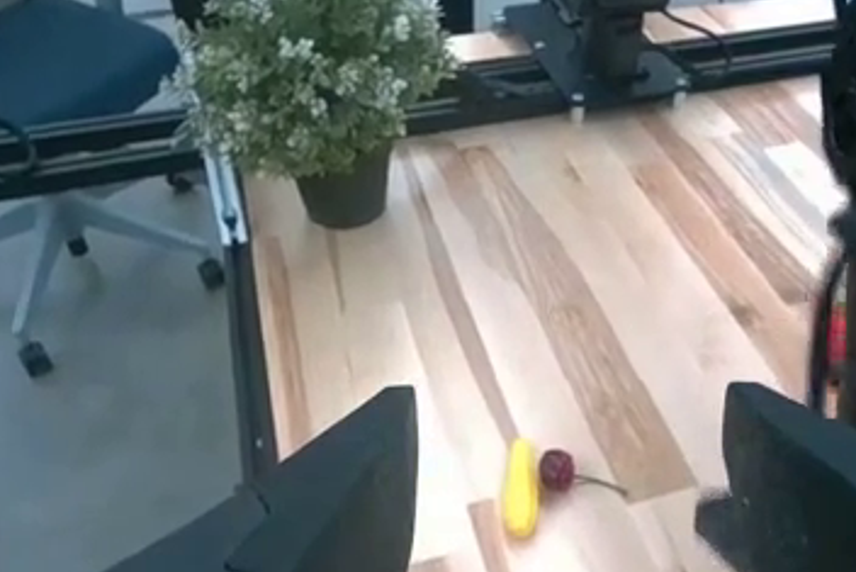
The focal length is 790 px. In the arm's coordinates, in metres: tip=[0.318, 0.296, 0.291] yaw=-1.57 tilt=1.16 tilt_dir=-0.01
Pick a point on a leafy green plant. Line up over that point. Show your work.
Leafy green plant: at (314, 52)
Where the gripper would land: below the image
Gap right in the image ≈ -0.123 m
Gap up in the image ≈ 0.388 m
Image right, in the arm's axes = (cos(yaw), sin(yaw)) = (cos(-1.57), sin(-1.57)) = (0.001, -1.000)
Image up, in the arm's axes = (-sin(yaw), cos(yaw)) = (1.000, 0.001)
Move = gap right × image right + gap up × image up = -0.123 × (0.001, -1.000) + 0.388 × (1.000, 0.001) = (0.388, 0.123) m
Goal = tip + move = (0.318, 0.296) + (0.388, 0.123) = (0.706, 0.419) m
Distance to move = √(0.388² + 0.123²) = 0.407 m
Lined up to begin with (within 0.02 m)? 0.407 ≥ 0.02, so no
